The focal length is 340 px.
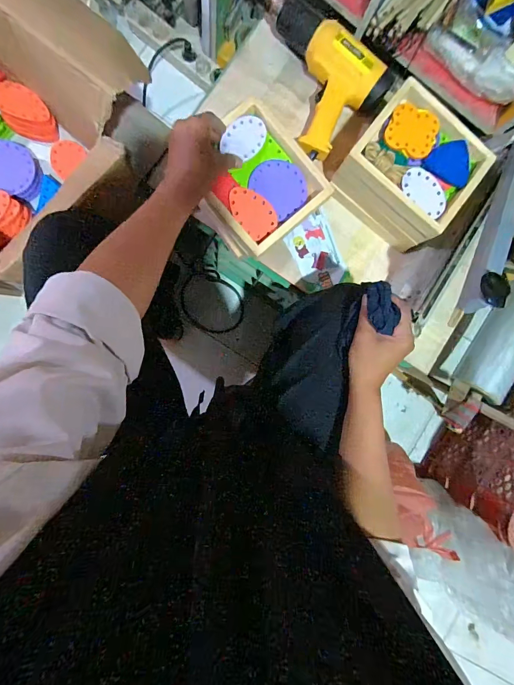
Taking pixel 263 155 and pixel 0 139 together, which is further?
pixel 0 139

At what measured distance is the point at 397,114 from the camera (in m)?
0.50

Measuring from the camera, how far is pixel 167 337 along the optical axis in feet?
2.81

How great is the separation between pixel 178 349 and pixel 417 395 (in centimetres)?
68.9

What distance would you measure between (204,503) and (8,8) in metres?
0.68

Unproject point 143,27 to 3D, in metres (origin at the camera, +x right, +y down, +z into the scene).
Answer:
(-0.282, -0.787, 0.839)

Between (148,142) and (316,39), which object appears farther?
(148,142)

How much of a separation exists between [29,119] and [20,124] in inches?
0.64

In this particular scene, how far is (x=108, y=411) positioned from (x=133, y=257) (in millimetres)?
164

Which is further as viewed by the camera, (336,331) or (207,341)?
(207,341)

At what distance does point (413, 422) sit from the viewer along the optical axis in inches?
38.76

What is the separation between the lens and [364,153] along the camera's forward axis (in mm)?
492

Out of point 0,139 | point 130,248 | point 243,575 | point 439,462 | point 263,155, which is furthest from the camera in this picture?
point 439,462

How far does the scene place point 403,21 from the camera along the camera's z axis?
1.771 ft

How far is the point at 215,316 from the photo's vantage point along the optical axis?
0.90m

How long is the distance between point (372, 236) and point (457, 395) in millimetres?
393

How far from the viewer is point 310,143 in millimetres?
562

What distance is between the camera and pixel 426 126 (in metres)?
0.50

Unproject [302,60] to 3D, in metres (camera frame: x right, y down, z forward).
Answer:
(0.081, -0.496, 0.584)

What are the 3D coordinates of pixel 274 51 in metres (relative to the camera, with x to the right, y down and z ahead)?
(0.031, -0.500, 0.573)

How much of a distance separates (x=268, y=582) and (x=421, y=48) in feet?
2.79

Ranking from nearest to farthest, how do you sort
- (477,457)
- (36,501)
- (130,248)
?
(36,501)
(130,248)
(477,457)

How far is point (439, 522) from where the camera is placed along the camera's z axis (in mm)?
767
